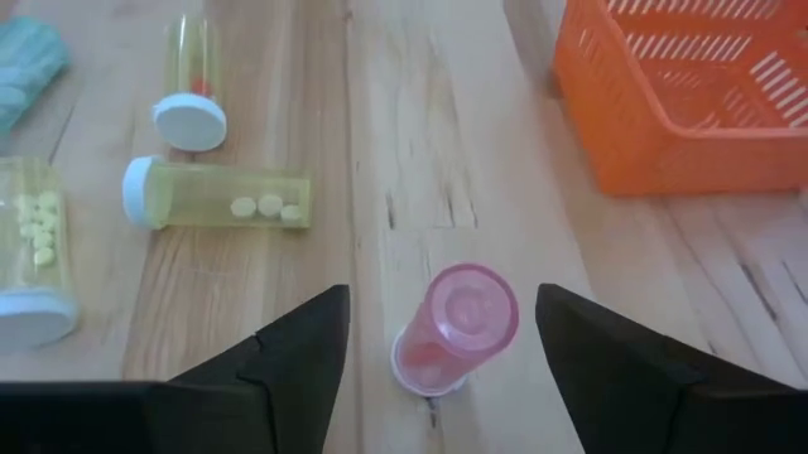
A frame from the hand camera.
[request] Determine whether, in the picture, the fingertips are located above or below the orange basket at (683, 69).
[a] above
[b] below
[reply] b
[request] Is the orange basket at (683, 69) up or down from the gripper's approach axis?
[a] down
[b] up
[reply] b
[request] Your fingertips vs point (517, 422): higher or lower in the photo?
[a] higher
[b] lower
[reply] a
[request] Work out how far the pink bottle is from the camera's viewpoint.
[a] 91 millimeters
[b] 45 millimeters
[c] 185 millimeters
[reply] a
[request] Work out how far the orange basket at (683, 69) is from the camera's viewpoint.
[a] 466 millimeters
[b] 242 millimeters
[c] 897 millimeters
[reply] b
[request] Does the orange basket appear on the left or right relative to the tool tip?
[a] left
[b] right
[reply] b
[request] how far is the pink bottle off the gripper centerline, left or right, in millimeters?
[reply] 2 millimeters right
